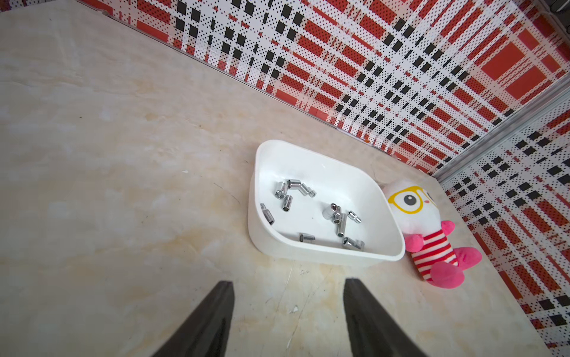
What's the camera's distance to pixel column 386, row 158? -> About 661 mm.
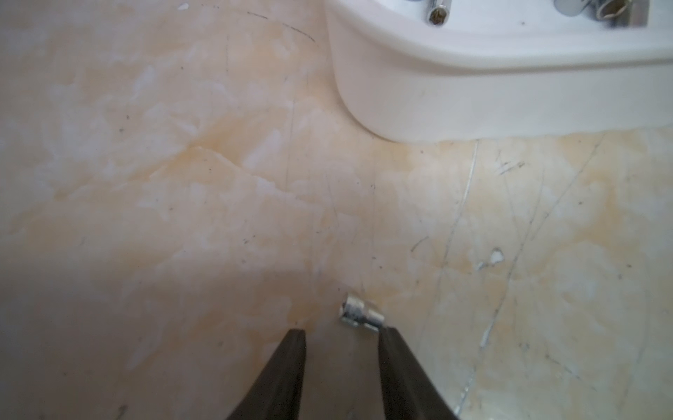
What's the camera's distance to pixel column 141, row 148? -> About 124 mm.
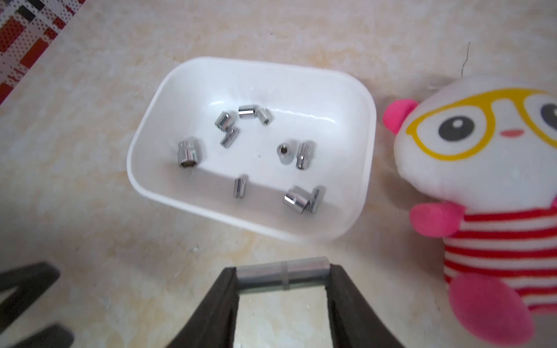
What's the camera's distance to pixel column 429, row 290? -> About 191 mm.
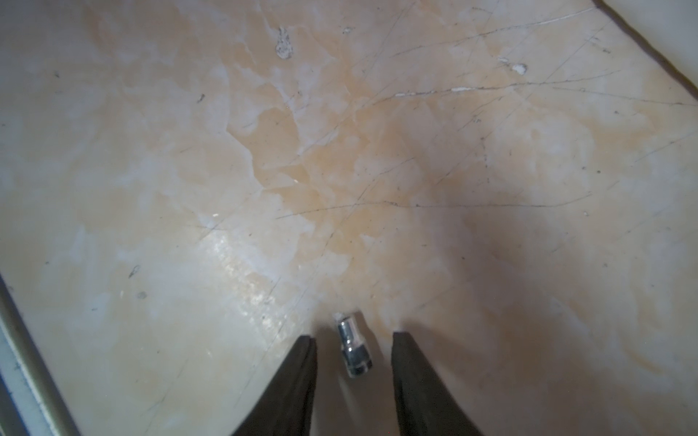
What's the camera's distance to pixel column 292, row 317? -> About 104 mm.
